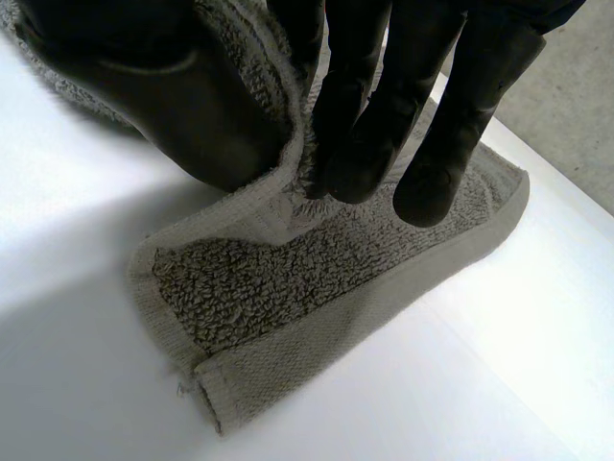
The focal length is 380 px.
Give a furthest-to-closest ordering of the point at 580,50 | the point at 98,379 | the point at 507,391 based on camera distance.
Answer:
the point at 580,50
the point at 507,391
the point at 98,379

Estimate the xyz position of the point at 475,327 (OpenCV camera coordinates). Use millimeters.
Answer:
(108, 63, 236)

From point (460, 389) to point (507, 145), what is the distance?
1.413ft

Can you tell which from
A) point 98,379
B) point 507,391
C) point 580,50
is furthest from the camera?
point 580,50

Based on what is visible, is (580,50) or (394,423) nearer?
(394,423)

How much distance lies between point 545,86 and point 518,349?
0.489m

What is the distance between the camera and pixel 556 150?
0.581 meters

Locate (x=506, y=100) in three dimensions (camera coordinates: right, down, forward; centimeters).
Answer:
(32.2, -20.2, 59.7)

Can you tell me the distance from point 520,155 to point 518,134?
0.092 m

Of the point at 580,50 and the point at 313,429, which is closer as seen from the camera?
the point at 313,429

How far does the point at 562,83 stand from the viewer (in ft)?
1.807

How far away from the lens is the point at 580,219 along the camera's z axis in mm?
432

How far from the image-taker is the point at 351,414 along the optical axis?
174 mm

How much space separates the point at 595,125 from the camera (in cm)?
54.5

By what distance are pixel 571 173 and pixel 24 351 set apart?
69.1cm

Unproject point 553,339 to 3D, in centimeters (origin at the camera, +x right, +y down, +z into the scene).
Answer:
(17.4, 7.8, 26.1)

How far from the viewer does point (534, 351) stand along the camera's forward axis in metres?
0.247

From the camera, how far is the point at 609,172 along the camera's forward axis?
21.73 inches

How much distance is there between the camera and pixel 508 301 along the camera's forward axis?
263 mm

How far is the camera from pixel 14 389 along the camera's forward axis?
13.1cm

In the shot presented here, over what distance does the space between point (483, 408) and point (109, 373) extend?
18.9cm

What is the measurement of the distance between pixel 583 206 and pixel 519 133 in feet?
0.508
